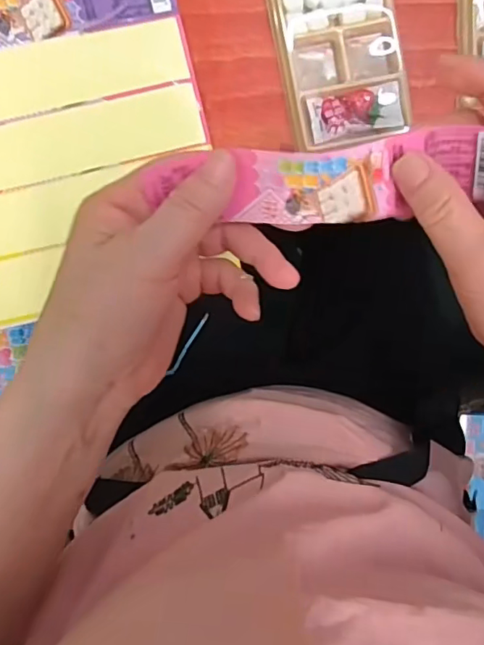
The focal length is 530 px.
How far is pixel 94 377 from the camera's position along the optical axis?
0.747 ft

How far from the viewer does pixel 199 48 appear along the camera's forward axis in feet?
1.113

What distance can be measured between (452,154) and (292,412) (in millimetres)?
208

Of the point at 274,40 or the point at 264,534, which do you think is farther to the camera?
the point at 274,40

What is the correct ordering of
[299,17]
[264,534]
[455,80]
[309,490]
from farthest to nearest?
[299,17] > [309,490] > [264,534] > [455,80]

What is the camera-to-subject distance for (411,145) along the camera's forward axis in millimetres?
234

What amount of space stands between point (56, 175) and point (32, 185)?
1.7 cm

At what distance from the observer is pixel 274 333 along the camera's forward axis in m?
0.521

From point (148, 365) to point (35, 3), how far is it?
0.241m

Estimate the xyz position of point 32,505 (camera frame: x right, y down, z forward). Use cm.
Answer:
(-9.8, 8.7, 25.9)

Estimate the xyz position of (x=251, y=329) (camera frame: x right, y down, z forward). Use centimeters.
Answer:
(1.1, 0.7, 52.2)

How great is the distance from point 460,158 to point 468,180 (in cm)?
1.2

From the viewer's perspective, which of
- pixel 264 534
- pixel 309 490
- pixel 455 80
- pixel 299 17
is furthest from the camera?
pixel 299 17

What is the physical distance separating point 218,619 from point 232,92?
0.975ft

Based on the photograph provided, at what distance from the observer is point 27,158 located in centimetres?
35.0

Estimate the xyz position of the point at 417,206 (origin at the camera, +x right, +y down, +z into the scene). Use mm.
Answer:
(79, -52, 229)

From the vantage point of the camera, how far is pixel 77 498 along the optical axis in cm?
27.3

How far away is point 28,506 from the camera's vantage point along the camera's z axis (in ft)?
0.848

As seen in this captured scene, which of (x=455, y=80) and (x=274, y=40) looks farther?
(x=274, y=40)

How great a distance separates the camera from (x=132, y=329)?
0.228 m

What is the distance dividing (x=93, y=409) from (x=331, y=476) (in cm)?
14.7

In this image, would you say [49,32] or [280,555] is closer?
[280,555]

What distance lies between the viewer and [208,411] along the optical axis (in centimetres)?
39.0
